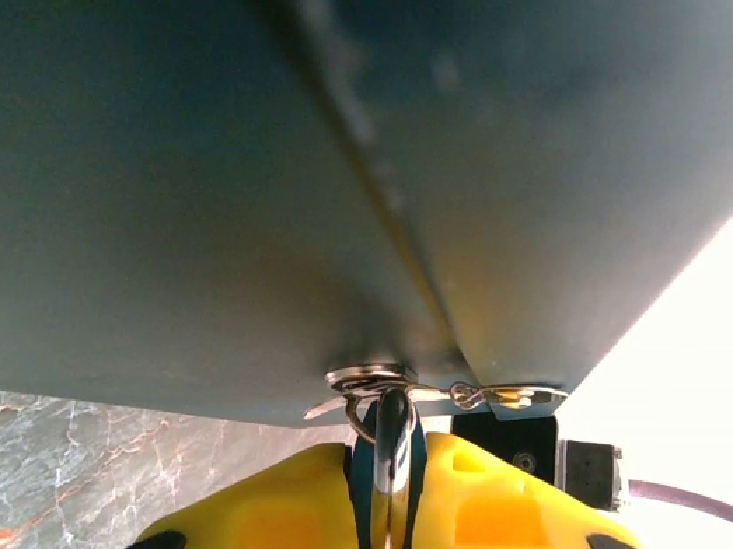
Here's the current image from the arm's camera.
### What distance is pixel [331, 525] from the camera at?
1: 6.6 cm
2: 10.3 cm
1

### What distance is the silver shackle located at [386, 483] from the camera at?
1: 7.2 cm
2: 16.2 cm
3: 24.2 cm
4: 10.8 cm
1

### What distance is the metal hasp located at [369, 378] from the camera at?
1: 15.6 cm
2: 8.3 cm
2

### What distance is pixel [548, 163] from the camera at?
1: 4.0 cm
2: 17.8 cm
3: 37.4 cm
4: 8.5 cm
1

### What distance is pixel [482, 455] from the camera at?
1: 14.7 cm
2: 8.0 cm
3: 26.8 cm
2

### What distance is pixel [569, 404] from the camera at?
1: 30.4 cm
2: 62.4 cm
2

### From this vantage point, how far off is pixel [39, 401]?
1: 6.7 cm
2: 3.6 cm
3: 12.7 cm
3

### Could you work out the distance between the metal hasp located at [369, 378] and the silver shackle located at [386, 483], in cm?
1.6 cm

